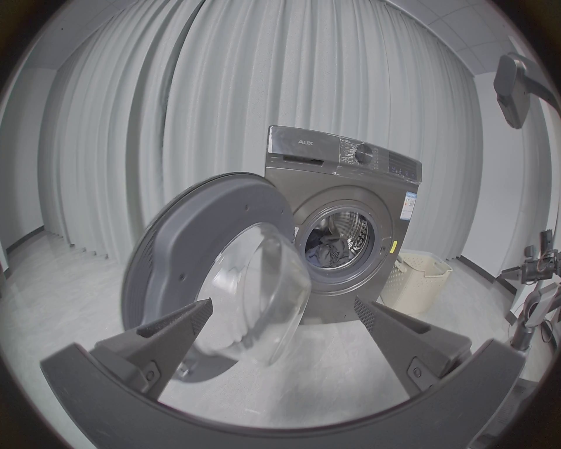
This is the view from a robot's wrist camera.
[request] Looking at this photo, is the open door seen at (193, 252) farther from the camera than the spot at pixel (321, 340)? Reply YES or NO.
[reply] NO
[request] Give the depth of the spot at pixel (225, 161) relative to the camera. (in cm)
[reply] 81 cm
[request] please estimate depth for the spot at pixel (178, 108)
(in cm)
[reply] 70 cm
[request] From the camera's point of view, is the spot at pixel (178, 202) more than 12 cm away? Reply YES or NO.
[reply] YES
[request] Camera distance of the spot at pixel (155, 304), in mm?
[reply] 121 mm
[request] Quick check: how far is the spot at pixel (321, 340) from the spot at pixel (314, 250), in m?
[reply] 0.45 m
